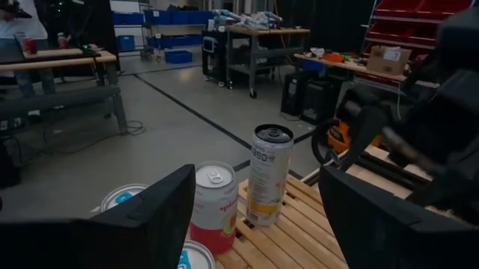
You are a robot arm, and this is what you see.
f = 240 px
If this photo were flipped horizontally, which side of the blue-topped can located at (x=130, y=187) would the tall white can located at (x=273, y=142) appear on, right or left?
Left.

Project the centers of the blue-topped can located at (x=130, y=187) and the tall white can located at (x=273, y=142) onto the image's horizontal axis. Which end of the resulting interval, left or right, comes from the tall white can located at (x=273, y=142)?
Right.

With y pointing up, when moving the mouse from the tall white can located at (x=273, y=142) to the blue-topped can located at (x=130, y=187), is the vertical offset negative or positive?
Negative.

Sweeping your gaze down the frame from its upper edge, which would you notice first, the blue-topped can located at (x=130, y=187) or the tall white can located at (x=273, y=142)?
The tall white can.

